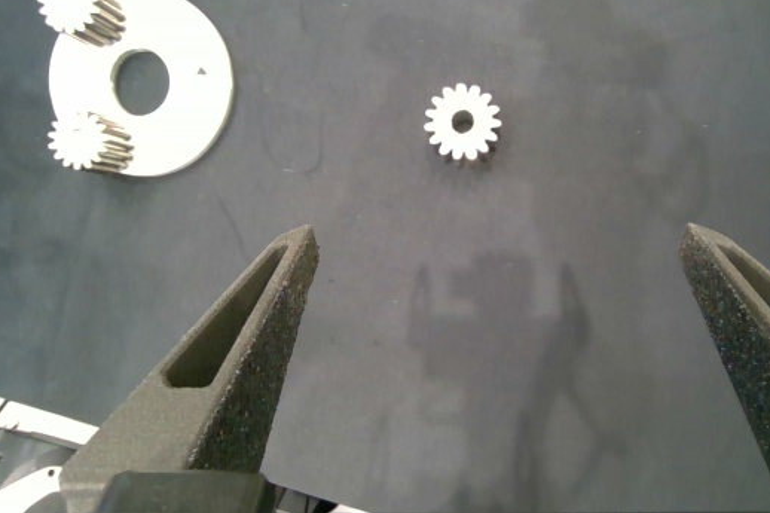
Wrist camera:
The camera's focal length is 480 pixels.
Determine the physical width of the small gear at (463,125). Roughly is fine. Answer in a sentence.

The real-world width of the small gear at (463,125) is close to 4 centimeters.

Distance of the small gear at (463,125) from the lens? Roughly is fine. Answer in a sentence.

The small gear at (463,125) lies at roughly 34 centimeters from the camera.

